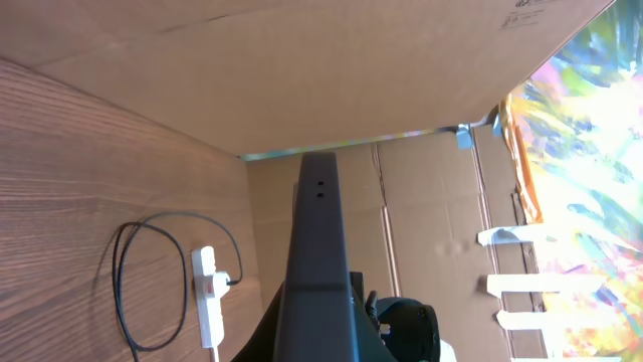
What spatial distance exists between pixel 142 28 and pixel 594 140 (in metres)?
1.197

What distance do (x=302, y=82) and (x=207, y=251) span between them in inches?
16.39

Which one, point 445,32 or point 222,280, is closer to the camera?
point 445,32

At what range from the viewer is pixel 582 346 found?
3.050 ft

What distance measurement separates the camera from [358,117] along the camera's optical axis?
2.588 ft

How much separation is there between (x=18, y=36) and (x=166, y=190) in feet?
1.118

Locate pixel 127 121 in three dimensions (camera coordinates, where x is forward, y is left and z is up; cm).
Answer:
(55.2, 33.2, 10.3)

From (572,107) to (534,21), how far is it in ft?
2.300

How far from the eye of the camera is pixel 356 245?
105.0cm

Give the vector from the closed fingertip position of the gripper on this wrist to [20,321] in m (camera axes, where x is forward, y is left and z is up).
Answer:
(0.245, 0.316, -0.113)

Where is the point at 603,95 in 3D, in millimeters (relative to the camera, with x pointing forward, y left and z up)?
(992, -863, 266)

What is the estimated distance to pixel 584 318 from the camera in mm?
935

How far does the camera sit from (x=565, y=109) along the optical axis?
3.264 ft

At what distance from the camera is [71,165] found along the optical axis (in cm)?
42.9

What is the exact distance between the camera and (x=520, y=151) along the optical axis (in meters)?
0.996

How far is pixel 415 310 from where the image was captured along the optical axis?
0.287m

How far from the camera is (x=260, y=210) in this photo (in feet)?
3.624

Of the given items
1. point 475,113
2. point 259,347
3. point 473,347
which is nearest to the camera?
point 259,347

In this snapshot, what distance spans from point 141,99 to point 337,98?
34.6 cm

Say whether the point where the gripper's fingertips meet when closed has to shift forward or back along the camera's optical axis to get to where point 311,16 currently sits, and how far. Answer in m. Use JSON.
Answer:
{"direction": "forward", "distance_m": 0.287}

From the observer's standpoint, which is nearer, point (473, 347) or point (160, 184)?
point (160, 184)

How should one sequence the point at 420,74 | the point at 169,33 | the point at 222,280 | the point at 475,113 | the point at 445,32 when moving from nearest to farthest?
the point at 169,33 → the point at 445,32 → the point at 420,74 → the point at 222,280 → the point at 475,113

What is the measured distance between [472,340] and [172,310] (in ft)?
2.810

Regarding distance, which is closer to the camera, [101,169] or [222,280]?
[101,169]

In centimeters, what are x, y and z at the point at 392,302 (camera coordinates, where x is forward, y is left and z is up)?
(29.8, -6.4, -11.0)

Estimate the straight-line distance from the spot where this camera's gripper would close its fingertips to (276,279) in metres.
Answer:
1.041

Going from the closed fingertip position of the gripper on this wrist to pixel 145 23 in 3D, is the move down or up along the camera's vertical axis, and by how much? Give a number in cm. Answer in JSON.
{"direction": "up", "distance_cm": 20.5}
